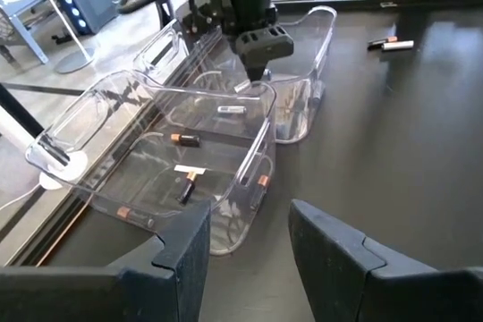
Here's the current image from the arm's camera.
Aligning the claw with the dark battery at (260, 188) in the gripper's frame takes 3.1 cm right and 8.5 cm down.
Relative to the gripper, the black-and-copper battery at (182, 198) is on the left.
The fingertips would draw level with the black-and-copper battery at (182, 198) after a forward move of 22.6 cm.
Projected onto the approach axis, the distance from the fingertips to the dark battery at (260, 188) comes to 20.7 cm.
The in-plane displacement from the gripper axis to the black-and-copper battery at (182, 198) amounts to 6.2 cm left and 10.7 cm down.
